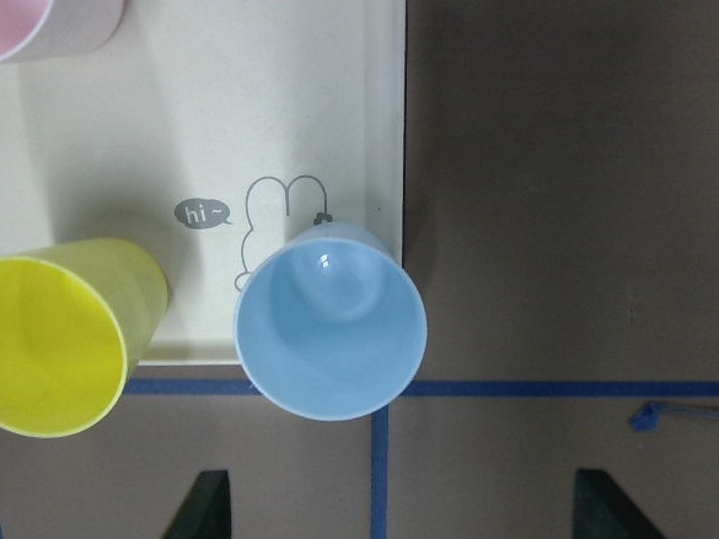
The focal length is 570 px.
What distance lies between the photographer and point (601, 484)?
5.27 inches

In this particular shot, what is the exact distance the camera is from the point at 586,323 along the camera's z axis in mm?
317

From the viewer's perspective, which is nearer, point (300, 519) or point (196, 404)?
point (196, 404)

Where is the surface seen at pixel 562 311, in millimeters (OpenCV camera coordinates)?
(112, 23, 315)

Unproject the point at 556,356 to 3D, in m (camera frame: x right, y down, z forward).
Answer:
(0.112, 0.050, 0.322)

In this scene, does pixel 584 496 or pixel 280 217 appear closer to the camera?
pixel 584 496

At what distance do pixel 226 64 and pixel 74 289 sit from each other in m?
0.134

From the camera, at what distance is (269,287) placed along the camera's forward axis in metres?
0.265

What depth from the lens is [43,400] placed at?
0.250 meters

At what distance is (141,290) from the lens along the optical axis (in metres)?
0.263

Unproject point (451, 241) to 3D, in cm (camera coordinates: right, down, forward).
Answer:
(4.9, -1.5, 30.4)

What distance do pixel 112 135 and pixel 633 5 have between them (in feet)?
0.857

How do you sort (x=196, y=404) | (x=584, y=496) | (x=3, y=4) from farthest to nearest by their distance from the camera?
(x=196, y=404)
(x=3, y=4)
(x=584, y=496)

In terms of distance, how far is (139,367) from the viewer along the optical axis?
0.324 m

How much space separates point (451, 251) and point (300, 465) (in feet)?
0.520

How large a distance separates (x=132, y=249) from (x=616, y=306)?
0.260 meters

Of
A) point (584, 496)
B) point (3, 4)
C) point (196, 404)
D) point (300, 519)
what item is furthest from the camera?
point (300, 519)

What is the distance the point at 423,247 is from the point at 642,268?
0.119 m

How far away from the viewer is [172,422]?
334 millimetres

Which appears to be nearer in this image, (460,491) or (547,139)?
(547,139)

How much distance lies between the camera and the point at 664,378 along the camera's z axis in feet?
1.070

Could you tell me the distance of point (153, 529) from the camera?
35.4 cm

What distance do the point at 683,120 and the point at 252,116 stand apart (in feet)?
0.709
